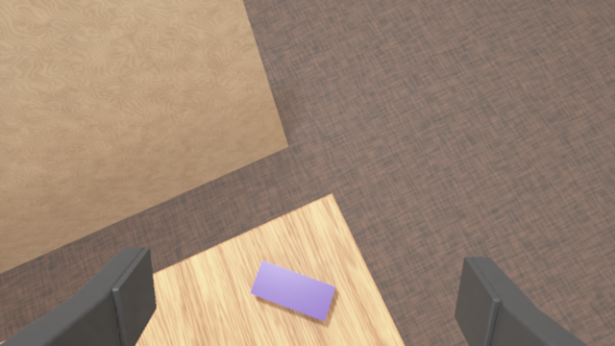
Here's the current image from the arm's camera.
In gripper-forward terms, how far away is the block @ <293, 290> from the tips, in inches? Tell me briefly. Estimated 7.6 in.
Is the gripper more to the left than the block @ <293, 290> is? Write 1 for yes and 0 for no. 0
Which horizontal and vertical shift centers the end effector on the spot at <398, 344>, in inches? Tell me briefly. Roughly 3.2 in right and 7.4 in down.
